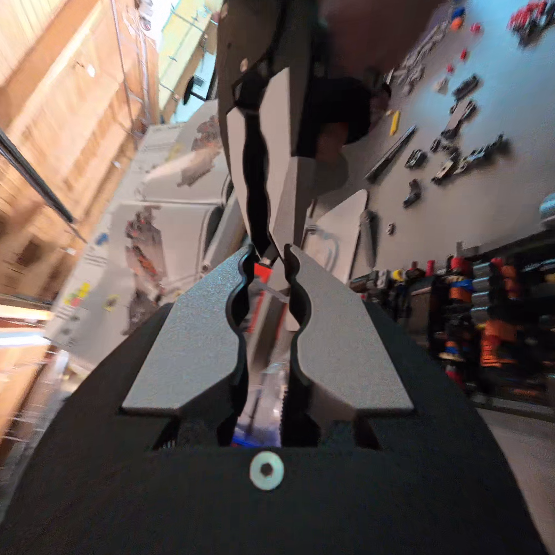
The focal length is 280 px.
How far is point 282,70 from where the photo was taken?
0.448 feet

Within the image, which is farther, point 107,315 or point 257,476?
point 107,315

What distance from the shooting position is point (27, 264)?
4.614m

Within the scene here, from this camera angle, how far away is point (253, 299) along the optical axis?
1.369 metres

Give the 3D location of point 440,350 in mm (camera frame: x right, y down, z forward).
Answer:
(108, 48, 189)

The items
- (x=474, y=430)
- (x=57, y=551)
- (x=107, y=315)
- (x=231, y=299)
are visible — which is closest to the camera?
(x=57, y=551)

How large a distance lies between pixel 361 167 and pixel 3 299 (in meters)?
4.628

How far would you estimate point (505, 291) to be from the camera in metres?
0.147

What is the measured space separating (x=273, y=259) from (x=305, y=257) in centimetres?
8.6

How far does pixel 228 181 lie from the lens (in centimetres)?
36.5

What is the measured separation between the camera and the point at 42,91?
307.8 centimetres

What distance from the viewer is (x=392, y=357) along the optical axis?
0.076 metres

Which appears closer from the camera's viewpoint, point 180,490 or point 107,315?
point 180,490

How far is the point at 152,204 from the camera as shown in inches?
15.81

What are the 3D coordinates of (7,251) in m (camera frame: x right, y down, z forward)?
(-3.659, -0.365, 3.680)

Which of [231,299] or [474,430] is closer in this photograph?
[474,430]

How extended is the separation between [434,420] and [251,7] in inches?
7.63

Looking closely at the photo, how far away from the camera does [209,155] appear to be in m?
0.420

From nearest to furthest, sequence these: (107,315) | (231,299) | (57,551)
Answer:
(57,551)
(231,299)
(107,315)

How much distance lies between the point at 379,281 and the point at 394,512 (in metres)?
0.200

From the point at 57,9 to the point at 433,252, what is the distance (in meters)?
5.104

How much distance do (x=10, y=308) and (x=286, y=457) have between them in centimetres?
441.6

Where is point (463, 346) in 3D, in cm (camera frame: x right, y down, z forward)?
(11.0, 4.1, 17.0)
